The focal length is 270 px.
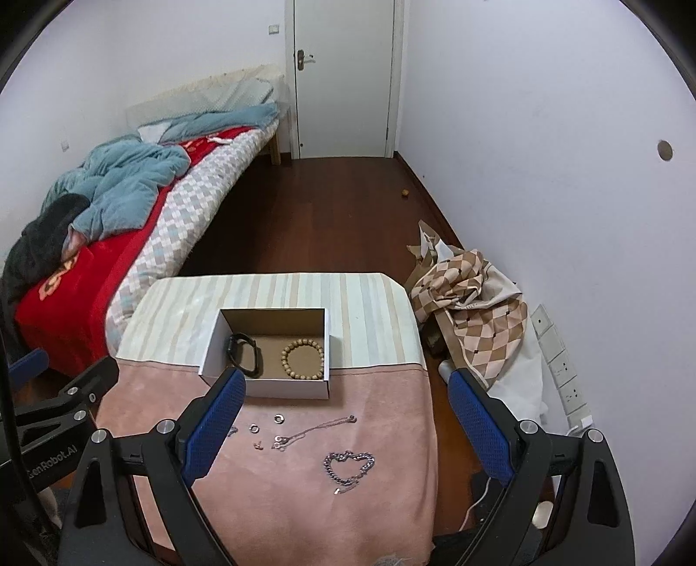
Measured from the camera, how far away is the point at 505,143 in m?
0.747

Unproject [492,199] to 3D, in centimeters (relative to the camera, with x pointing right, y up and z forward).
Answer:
(59.1, 39.2, 92.2)

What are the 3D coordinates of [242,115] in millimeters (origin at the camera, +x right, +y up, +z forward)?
(-708, 1235, 1435)

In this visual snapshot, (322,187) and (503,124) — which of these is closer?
(503,124)

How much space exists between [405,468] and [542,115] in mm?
971

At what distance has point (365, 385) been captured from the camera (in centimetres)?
39.4

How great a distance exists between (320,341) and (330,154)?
7.354ft

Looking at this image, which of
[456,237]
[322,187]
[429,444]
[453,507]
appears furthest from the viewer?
[322,187]

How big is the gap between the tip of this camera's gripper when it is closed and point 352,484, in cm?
26.9

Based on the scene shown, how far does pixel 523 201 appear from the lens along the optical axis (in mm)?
728

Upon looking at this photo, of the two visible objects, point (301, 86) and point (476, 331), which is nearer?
point (476, 331)

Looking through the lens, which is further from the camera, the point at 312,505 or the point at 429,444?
the point at 429,444

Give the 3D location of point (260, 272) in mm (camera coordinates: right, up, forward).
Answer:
(-395, 110, 1196)

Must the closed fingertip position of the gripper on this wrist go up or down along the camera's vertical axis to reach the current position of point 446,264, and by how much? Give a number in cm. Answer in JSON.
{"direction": "up", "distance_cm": 13.8}

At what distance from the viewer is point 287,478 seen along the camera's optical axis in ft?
0.970

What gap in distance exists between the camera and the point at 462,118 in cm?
100.4

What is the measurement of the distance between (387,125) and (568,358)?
2.240 m

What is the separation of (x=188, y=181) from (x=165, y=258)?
420mm

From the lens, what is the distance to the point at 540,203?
2.117 ft

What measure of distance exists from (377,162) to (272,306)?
209.4cm

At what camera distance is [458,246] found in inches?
49.86

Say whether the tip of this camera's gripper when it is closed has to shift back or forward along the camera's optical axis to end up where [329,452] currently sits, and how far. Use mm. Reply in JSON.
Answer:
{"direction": "forward", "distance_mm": 195}

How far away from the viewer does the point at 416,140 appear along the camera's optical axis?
66.22 inches

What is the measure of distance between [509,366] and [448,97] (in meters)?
1.331

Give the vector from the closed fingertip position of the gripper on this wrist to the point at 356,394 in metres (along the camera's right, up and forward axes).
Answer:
(0.015, -0.111, 0.255)

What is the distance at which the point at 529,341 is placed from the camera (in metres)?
0.700

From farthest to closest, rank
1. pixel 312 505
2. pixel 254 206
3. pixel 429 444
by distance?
1. pixel 254 206
2. pixel 429 444
3. pixel 312 505
